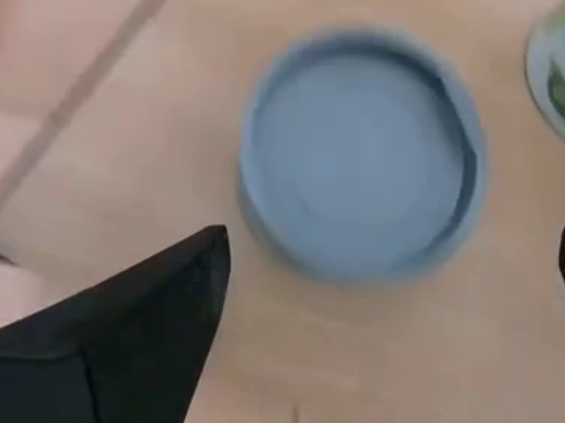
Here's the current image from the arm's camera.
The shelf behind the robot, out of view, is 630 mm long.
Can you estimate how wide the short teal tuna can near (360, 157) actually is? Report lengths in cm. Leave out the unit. 6.8
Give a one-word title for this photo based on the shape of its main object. Circle
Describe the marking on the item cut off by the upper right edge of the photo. green marking on a pale background
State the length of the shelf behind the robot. 630 mm
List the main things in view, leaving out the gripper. round blue object, partly visible round item, light tan surface
